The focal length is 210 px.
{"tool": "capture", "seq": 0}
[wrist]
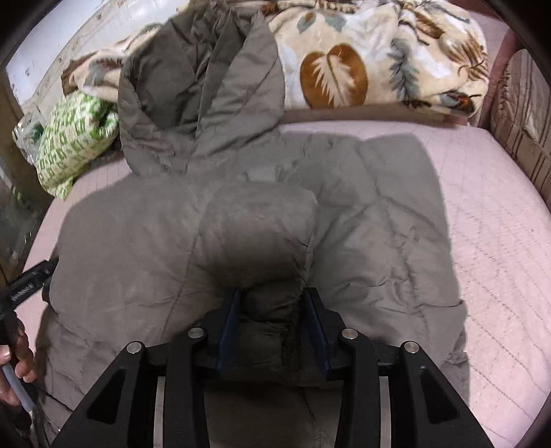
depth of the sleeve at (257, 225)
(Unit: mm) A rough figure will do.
The image puts the sleeve at (257, 225) at a depth of 119 mm.

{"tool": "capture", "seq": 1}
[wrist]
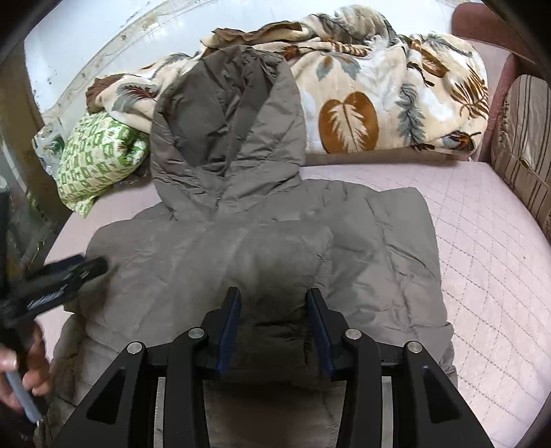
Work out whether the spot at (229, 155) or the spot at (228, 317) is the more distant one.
When the spot at (229, 155) and the spot at (228, 317) are compared by camera distance, the farther is the spot at (229, 155).

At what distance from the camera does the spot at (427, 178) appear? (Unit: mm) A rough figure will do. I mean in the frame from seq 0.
In camera coordinates, the spot at (427, 178) has a depth of 123 mm.

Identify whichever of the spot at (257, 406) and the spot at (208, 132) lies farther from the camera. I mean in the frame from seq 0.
Comparing how far the spot at (257, 406) and the spot at (208, 132) are from the camera, the farther is the spot at (208, 132).

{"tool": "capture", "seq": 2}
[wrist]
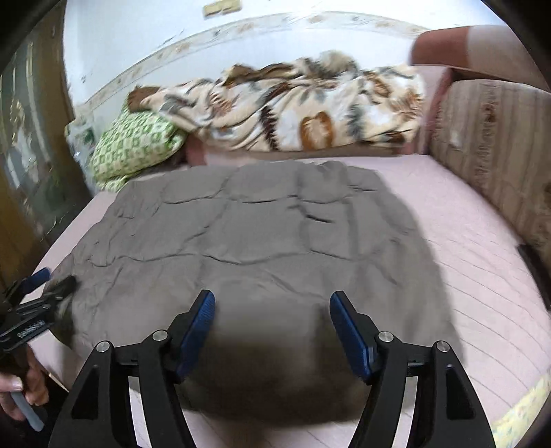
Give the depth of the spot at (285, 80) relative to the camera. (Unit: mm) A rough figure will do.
The depth of the spot at (285, 80) is 562 mm.

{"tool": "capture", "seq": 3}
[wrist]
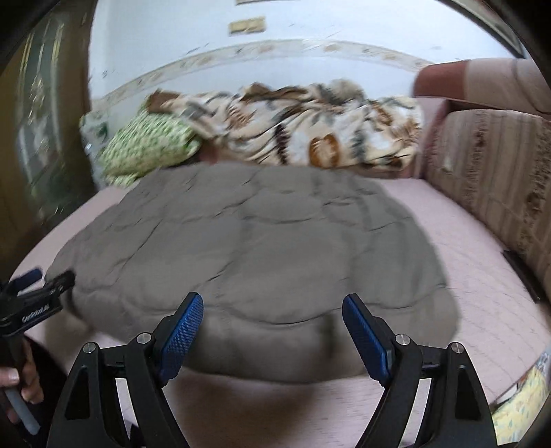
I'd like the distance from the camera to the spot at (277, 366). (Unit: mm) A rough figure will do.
The spot at (277, 366) lies at roughly 130 mm from the camera.

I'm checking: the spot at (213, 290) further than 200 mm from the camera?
no

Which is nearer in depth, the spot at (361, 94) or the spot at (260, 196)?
Weighing the spot at (361, 94) against the spot at (260, 196) for camera distance, the nearer is the spot at (260, 196).

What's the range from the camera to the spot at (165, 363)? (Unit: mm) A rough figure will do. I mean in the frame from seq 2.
The estimated depth of the spot at (165, 363) from the camera is 61 mm.

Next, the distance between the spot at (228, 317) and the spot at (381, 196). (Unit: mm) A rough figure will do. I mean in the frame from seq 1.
The direct distance between the spot at (228, 317) and the spot at (381, 196) works out to 186 mm.

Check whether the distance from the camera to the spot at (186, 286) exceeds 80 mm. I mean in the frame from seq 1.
yes

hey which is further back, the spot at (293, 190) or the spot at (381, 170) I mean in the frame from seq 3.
Between the spot at (293, 190) and the spot at (381, 170), the more distant from the lens is the spot at (381, 170).

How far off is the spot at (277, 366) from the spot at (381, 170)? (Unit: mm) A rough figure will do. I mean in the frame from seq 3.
A straight line from the spot at (381, 170) to the spot at (277, 366) would be 680 mm long.

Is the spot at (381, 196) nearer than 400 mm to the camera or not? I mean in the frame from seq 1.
yes

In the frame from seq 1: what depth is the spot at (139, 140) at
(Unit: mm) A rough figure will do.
The range from the camera to the spot at (139, 140) is 390 mm.

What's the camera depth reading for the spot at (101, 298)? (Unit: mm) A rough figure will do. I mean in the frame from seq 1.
Measured from the camera, the spot at (101, 298) is 174 mm away.

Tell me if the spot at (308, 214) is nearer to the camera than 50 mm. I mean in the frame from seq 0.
no

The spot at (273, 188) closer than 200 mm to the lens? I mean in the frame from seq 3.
no

